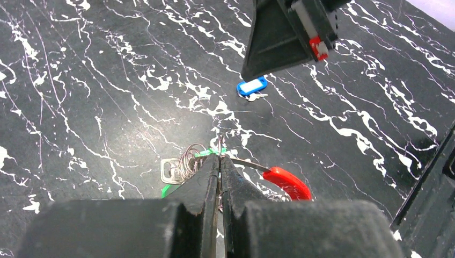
With image rows numbered from the top starting at zero, is the row number of the red segment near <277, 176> smaller than that of the blue-tagged key near <247, 88>?
Answer: no
If someone said the blue-tagged key near <247, 88> is nearer the camera than the red segment, would they be right or wrong?
Answer: wrong
After rotating the image 180 degrees, would the blue-tagged key near <247, 88> be shown lower than the red segment?
Answer: yes
Stretching a string straight from the camera to each, which of the blue-tagged key near <247, 88> or the red segment needs more string?
Answer: the blue-tagged key
If the red segment slid straight away from the gripper, which way would it move across this image, left or right?
Answer: right
